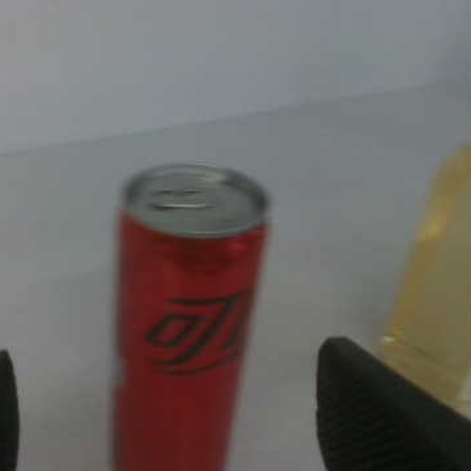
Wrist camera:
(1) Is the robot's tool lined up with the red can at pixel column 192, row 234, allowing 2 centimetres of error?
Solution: Yep
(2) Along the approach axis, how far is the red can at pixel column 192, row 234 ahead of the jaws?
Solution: Approx. 3.0 inches
